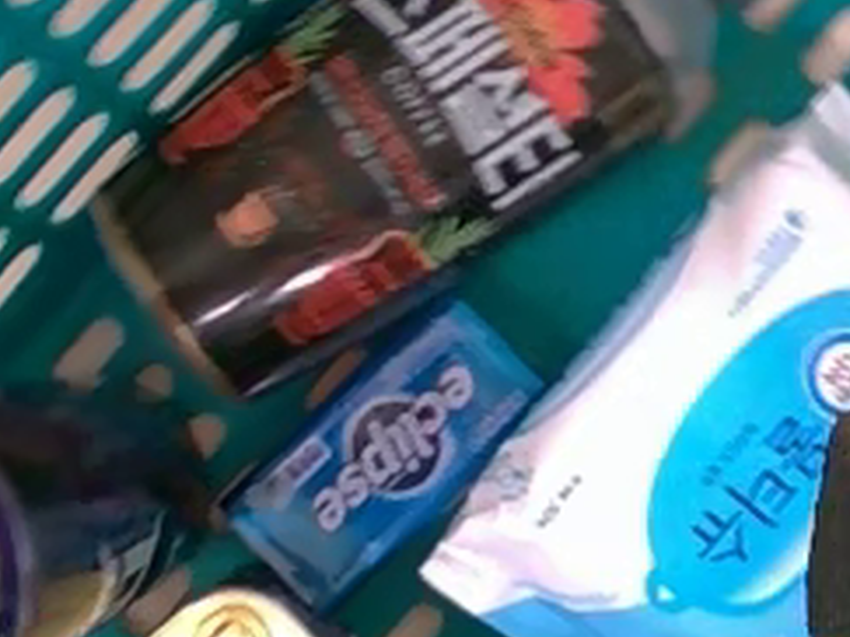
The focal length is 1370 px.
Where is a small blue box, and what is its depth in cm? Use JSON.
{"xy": [404, 435], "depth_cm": 32.1}
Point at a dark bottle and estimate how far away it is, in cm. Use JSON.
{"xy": [466, 82], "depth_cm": 27.5}
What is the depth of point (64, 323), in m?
0.34
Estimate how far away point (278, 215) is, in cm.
27.9
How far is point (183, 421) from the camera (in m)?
0.34
